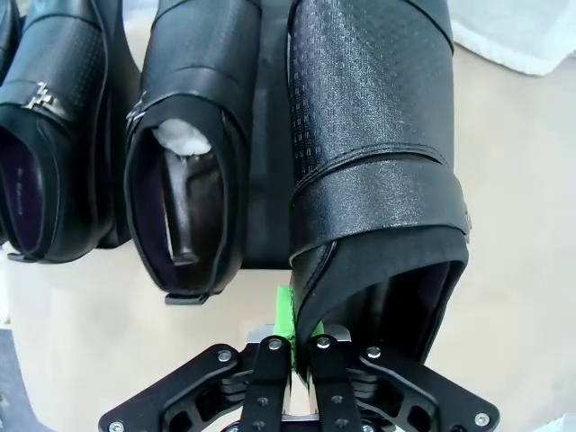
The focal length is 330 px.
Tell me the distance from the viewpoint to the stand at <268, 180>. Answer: Roughly 10.3 inches.
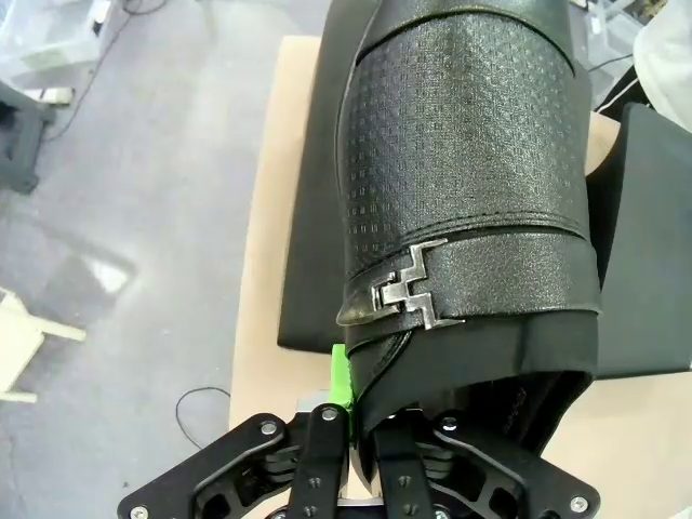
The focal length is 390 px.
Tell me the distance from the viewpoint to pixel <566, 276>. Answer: Roughly 3.4 inches.
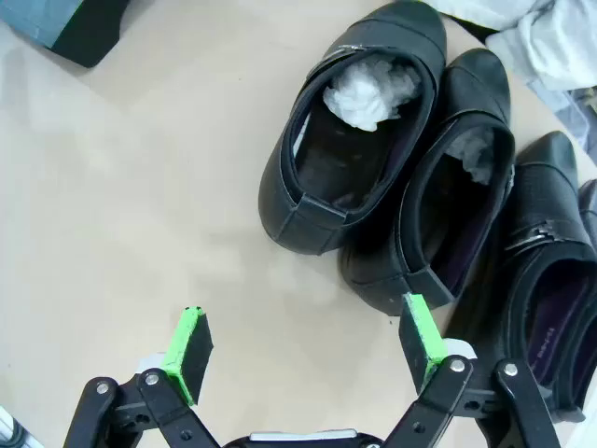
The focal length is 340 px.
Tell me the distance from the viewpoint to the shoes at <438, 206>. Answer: Roughly 9.8 inches.
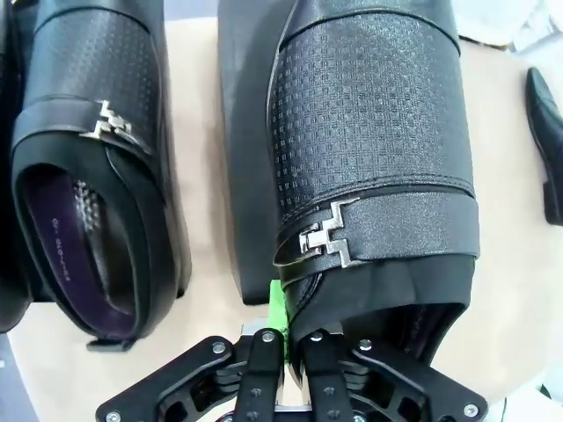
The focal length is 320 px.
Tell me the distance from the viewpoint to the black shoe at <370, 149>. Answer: Roughly 3.9 inches.
